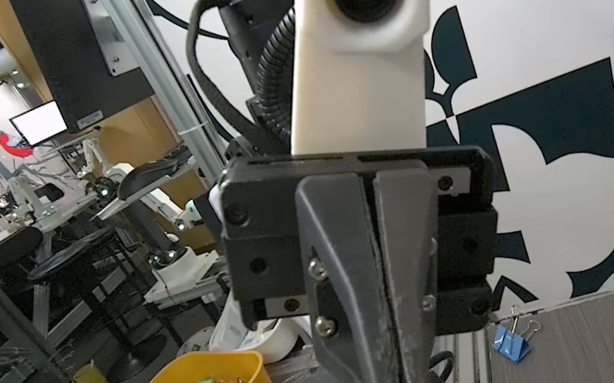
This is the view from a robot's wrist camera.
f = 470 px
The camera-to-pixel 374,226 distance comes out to 5.8 inches.
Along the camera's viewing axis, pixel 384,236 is 5.4 inches out.
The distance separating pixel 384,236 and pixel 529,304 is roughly 26.7 inches.
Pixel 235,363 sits 32.0 inches from the camera.
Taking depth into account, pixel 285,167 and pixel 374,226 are 1.6 inches apart.
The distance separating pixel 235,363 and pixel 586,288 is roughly 23.3 inches.
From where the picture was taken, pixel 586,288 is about 25.9 inches away.
